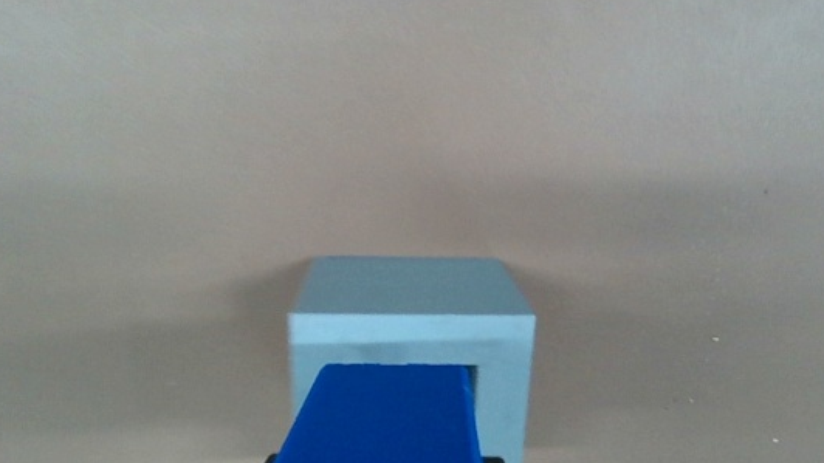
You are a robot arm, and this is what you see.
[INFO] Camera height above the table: 283 mm
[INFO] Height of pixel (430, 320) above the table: 79 mm
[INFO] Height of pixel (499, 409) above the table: 78 mm
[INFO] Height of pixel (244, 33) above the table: 0 mm
